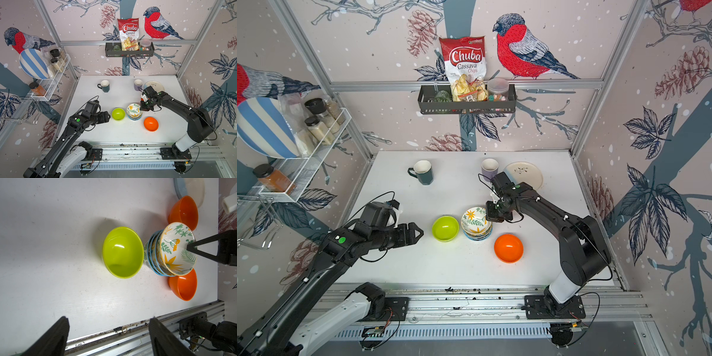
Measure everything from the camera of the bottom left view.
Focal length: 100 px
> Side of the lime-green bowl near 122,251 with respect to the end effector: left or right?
right
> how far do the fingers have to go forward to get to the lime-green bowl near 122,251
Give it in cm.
19.6 centimeters
